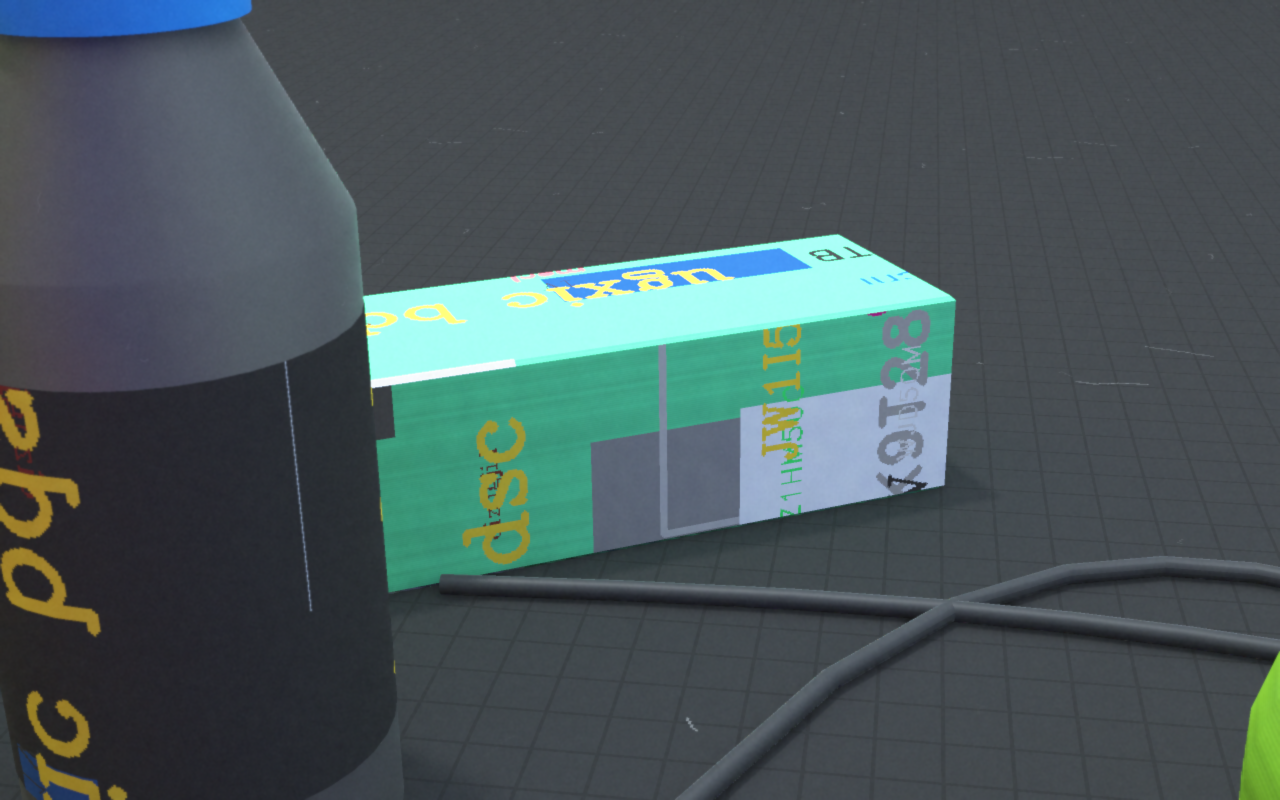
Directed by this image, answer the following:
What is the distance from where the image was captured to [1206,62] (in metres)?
0.723

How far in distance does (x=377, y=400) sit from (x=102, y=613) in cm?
8.7

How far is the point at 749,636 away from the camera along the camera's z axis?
0.871 ft

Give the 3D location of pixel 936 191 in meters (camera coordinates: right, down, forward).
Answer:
(0.096, -0.067, 0.524)

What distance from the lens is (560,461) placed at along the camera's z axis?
0.283 metres

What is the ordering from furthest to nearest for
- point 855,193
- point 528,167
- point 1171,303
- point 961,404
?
point 528,167
point 855,193
point 1171,303
point 961,404

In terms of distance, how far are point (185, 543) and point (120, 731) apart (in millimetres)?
26

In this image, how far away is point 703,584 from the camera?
0.275 metres

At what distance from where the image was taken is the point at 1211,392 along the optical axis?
0.361 m

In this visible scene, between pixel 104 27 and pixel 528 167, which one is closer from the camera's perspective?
pixel 104 27

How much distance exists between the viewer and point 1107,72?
2.313ft

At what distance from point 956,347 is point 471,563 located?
0.510 ft

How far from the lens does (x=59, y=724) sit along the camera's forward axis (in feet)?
0.632

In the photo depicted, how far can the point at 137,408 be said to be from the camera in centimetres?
17.5

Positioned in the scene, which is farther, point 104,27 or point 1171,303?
point 1171,303

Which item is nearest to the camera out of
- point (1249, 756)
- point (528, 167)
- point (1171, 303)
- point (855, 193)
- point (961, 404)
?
point (1249, 756)

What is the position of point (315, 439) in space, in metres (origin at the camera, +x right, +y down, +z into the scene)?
(-0.038, 0.005, 0.188)

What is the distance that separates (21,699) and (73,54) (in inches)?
3.07

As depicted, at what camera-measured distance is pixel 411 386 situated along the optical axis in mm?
268

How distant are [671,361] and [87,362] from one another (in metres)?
0.129

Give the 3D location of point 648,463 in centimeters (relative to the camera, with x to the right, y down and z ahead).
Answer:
(0.2, 1.1, 29.0)

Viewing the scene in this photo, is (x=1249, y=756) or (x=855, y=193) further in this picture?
(x=855, y=193)

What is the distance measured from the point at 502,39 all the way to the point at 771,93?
0.618 ft
